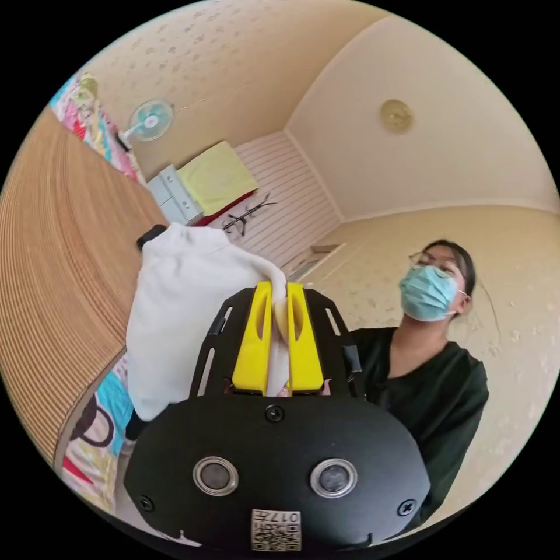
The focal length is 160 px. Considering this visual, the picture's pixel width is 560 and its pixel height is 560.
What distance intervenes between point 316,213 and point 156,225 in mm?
3057

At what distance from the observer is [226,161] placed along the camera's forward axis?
209.5 centimetres

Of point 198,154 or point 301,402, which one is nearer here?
point 301,402

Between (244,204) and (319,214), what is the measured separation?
5.108ft

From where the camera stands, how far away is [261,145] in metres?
2.50

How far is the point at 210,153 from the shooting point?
1.97m

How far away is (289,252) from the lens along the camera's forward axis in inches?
127.12

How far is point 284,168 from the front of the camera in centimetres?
275.7

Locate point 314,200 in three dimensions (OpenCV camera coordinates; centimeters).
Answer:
(64.8, -176.3, 311.7)

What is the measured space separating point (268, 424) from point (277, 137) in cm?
393.1

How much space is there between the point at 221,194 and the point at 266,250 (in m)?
1.30

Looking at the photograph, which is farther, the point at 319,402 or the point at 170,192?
the point at 170,192

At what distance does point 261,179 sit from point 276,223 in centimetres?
89.6

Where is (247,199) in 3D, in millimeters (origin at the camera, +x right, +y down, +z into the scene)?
(-627, -1517, 2653)

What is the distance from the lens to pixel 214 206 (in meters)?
2.24

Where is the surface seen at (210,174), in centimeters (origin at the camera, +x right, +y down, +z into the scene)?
(-112.3, -173.0, 207.1)

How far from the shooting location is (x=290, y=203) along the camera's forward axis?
2.98 metres

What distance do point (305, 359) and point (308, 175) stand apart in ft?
12.19

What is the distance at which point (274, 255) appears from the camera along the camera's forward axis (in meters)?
3.14

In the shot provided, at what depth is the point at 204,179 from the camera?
2.06 metres

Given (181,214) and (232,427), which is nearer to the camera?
(232,427)
